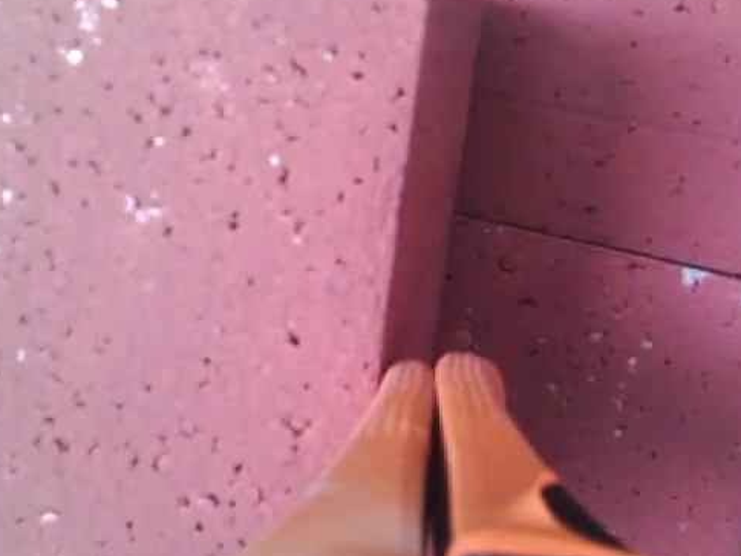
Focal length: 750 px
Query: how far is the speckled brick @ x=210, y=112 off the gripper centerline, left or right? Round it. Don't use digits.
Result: Left: four centimetres.
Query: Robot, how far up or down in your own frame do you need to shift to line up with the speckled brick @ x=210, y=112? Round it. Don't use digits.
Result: Up: five centimetres.
